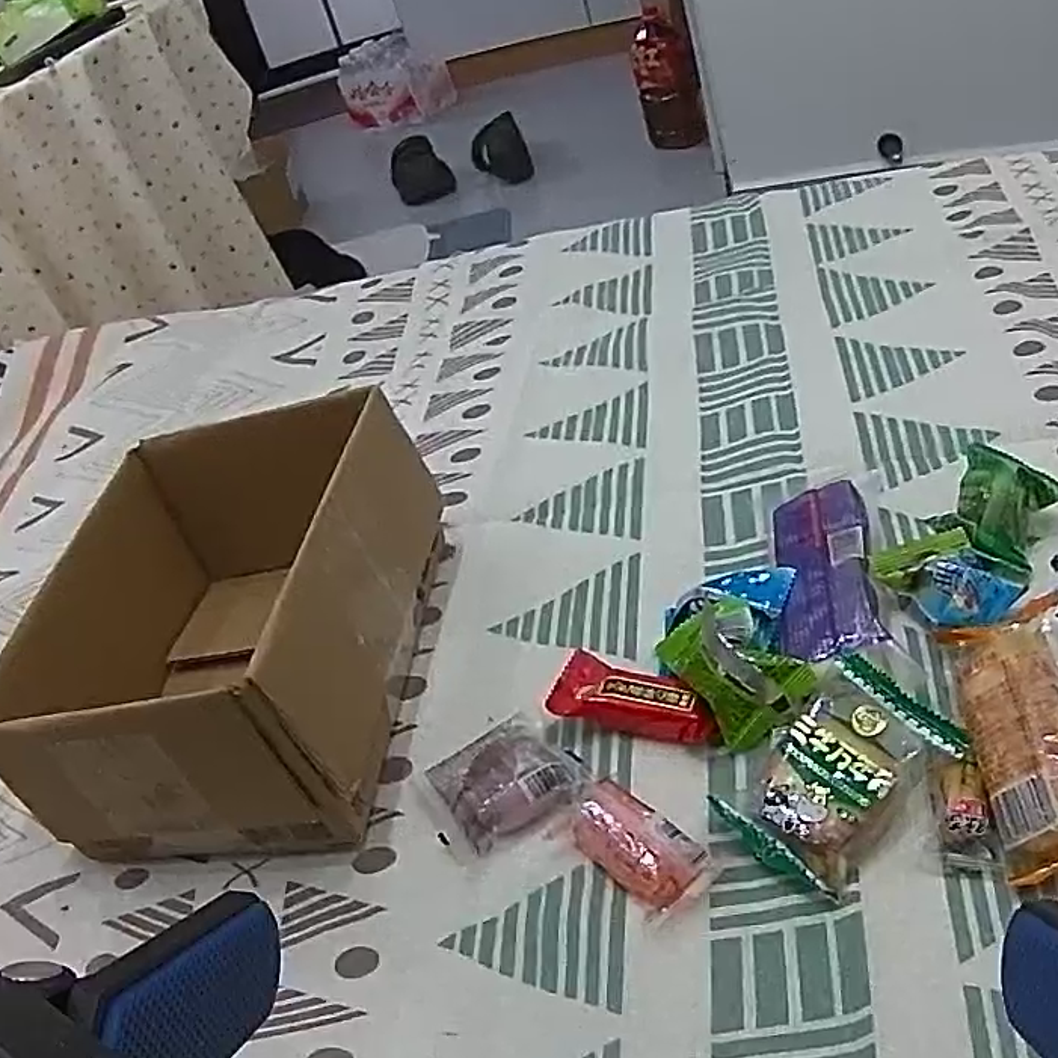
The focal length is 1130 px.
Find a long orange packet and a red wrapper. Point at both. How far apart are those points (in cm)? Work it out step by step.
Long orange packet: at (1033, 759), depth: about 36.3 cm
Red wrapper: at (630, 696), depth: about 44.8 cm
Offset across the image: about 13.7 cm
Depth offset = 44.8 - 36.3 = 8.5 cm
Total distance = sqrt(offset across the image^2 + depth offset^2) = sqrt(13.7^2 + 8.5^2) = 16.1 cm
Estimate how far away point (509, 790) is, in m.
0.42
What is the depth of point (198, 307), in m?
1.06
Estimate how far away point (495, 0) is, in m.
2.58
